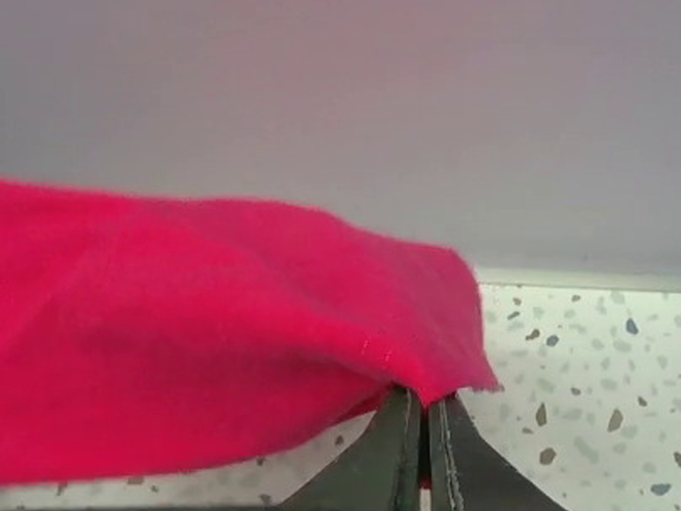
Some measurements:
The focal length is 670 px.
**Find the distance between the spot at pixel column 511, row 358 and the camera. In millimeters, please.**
699 mm

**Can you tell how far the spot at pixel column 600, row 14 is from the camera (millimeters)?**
531 mm

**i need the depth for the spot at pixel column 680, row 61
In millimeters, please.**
544 mm

